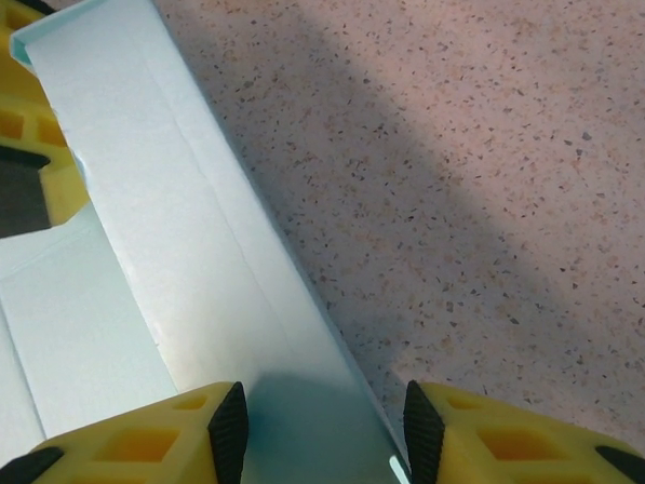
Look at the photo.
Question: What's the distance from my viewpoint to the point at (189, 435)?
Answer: 6.6 cm

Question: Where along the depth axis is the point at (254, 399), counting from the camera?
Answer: 9.8 cm

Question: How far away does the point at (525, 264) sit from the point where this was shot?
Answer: 19.1 cm

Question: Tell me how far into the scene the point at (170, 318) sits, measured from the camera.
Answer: 10.5 cm

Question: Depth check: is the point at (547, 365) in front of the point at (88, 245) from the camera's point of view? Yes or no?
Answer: yes

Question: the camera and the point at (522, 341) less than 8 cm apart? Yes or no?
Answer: no

